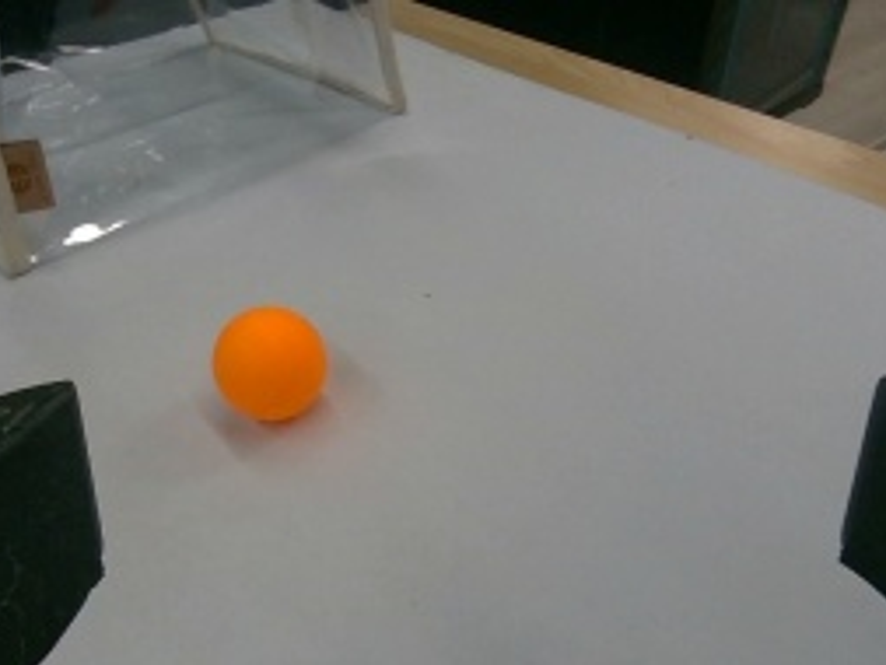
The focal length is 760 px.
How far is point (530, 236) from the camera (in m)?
0.36
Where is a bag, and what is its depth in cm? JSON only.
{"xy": [110, 106], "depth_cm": 49.6}
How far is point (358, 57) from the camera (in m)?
0.49
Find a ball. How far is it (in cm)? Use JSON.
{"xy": [271, 365], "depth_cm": 25.6}
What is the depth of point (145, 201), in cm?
40.2
